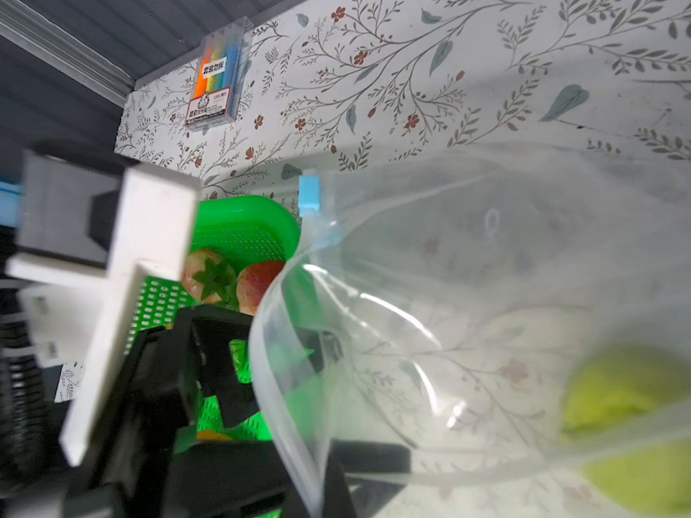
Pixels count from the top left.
Taking depth into account, what's the distance between the spot at (76,167) and the spot at (305,48)?
Answer:
Estimated: 16.2 in.
How far away from the viewer does the spot at (76,167) sit?
Answer:
About 3.8 in from the camera.
I'd like the distance from the camera to the spot at (553,479).
Answer:
The camera is 9.0 in from the spot at (553,479).
